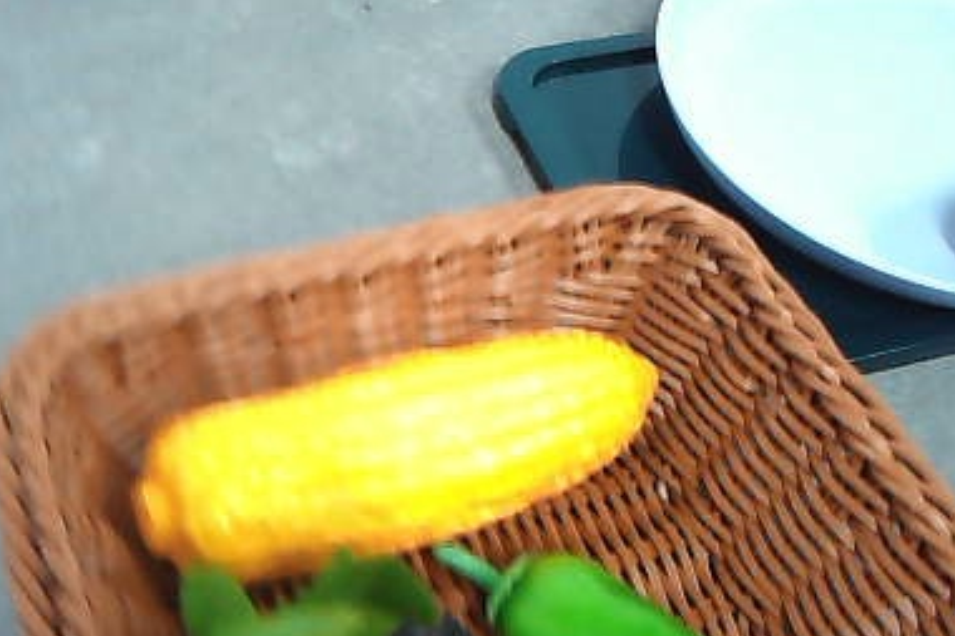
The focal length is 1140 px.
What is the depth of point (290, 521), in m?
0.251
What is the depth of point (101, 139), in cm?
39.8
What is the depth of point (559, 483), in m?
0.289
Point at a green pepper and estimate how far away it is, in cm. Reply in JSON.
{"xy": [571, 624], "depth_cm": 25.6}
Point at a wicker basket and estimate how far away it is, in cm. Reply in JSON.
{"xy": [772, 506], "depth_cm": 29.0}
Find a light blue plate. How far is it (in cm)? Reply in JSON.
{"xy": [860, 61], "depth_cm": 45.1}
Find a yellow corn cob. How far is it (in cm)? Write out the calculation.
Pixel: (403, 451)
Opposite edges: (139, 522), (654, 385)
Apparent size = sqrt((654 - 139)^2 + (522 - 385)^2) = 533 px
Real size: about 13.5 cm
Distance = focal length * real size / apparent size = 1140 * 13.5 / 533 = 28.9 cm
